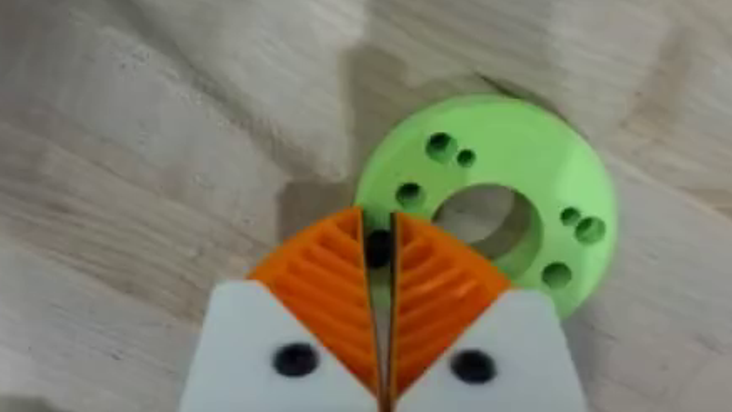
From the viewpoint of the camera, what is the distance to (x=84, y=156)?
216 millimetres

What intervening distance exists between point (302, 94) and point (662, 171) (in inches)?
5.08

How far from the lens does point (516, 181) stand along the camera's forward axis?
196 mm

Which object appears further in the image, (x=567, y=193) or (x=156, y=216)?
(x=156, y=216)

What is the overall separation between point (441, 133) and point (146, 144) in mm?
102

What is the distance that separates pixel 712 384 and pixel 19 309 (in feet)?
0.907

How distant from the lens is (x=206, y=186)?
0.219 meters

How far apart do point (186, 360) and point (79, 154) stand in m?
0.090

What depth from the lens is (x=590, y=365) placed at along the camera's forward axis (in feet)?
0.805

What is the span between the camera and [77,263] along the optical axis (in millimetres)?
231

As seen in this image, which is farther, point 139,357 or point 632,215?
point 139,357

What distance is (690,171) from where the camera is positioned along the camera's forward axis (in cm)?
21.5

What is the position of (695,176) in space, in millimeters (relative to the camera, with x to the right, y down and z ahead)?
(117, -10, 216)

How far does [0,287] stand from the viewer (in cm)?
23.5

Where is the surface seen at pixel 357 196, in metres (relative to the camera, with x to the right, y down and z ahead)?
(-0.003, -0.003, 0.211)

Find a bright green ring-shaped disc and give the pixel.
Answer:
(508,206)

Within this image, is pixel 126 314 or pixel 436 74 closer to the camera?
pixel 436 74

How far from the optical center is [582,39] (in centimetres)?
19.9
